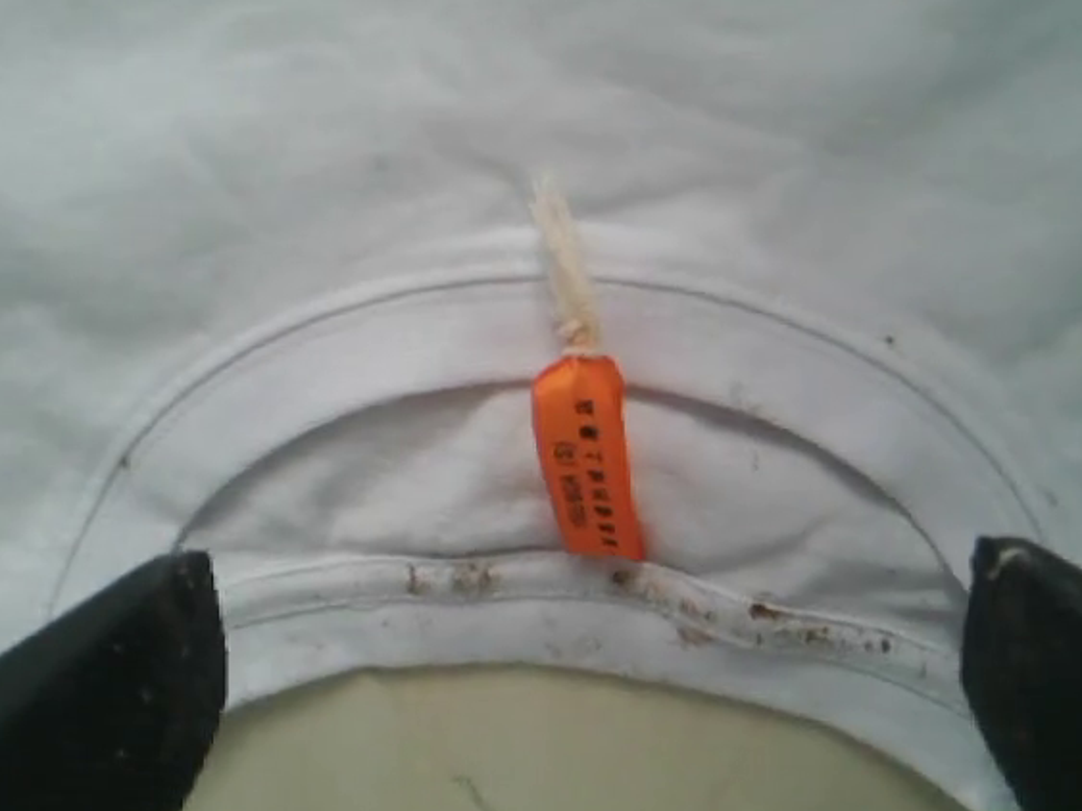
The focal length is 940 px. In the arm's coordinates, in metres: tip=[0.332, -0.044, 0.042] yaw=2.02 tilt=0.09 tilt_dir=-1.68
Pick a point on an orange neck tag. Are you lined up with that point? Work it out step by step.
Orange neck tag: at (577, 391)
Spot straight below the gripper: (609, 485)
Offset right in the picture ≈ -0.005 m
Offset up in the picture ≈ 0.019 m
Picture right, in the arm's axes = (cos(yaw), sin(yaw)) = (cos(2.02), sin(2.02)) = (-0.434, 0.901)
Picture up, in the arm's axes = (-sin(yaw), cos(yaw)) = (-0.901, -0.434)
Move = offset right × picture right + offset up × picture up = -0.005 × (-0.434, 0.901) + 0.019 × (-0.901, -0.434) = (-0.015, -0.013) m
New position = tip + move = (0.332, -0.044) + (-0.015, -0.013) = (0.317, -0.057) m
Distance to move = √((-0.015)² + (-0.013)²) = 0.01985 m
Lined up (within 0.02 m)? 0.01985 < 0.02, so yes
